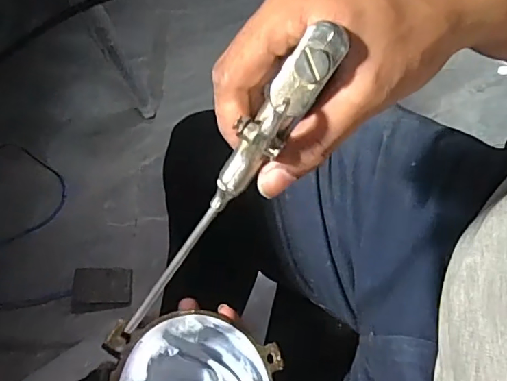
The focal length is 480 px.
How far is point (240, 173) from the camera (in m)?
0.218
